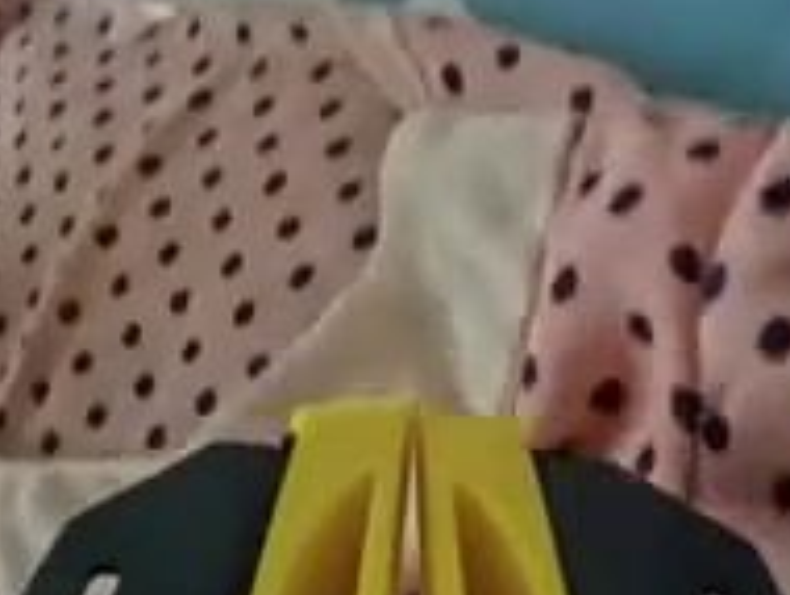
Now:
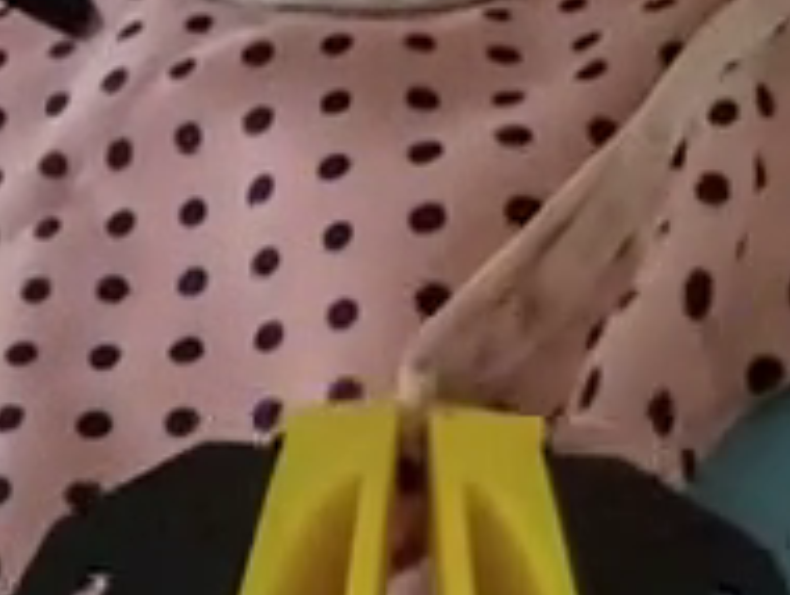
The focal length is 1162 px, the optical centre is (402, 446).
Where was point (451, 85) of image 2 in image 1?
out of view
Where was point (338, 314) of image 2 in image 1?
out of view
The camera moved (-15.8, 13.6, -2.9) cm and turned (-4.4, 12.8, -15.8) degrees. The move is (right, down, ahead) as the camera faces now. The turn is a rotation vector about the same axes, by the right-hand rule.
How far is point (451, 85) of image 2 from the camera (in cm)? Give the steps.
Match in image 1: out of view, so can't triangulate
Estimated depth ≈ 26.9 cm
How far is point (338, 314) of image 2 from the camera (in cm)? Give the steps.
Match in image 1: out of view, so can't triangulate
Estimated depth ≈ 25.3 cm
